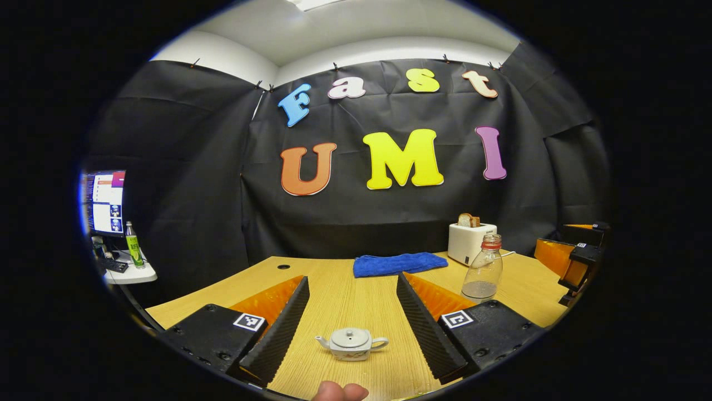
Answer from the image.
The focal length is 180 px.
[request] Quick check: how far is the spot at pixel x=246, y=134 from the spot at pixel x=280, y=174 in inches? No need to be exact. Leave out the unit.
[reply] 17
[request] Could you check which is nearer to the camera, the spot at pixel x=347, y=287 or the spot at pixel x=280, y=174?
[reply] spot at pixel x=347, y=287
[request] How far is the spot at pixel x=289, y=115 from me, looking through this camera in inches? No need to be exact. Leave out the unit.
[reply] 36
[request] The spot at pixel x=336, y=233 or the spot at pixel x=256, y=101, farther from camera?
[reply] spot at pixel x=256, y=101
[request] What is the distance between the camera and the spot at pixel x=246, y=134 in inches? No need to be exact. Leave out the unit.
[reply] 35
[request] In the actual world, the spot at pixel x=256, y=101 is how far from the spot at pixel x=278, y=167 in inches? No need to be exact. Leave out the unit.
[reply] 27
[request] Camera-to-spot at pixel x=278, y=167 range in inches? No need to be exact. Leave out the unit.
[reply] 35
